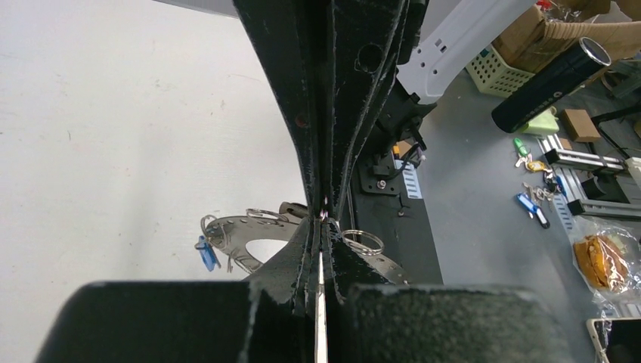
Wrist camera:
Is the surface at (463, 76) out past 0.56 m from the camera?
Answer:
yes
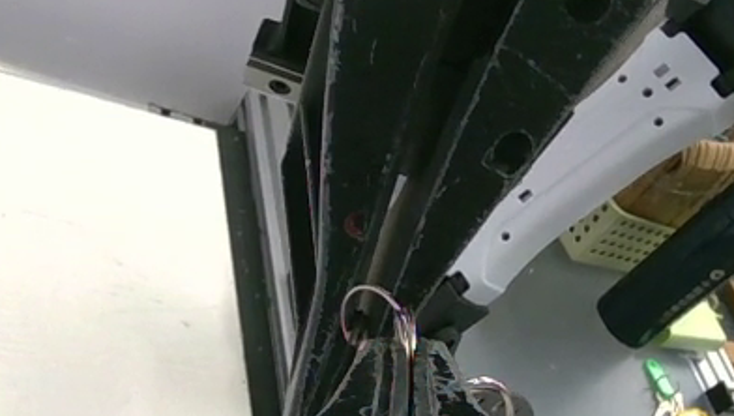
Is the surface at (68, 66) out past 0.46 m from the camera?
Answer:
yes
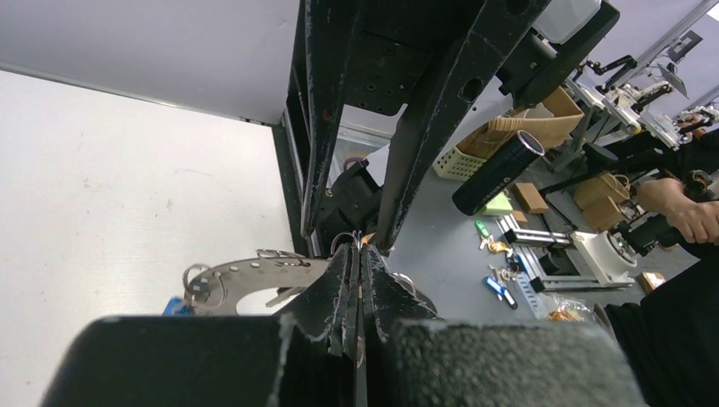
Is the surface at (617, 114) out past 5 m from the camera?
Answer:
no
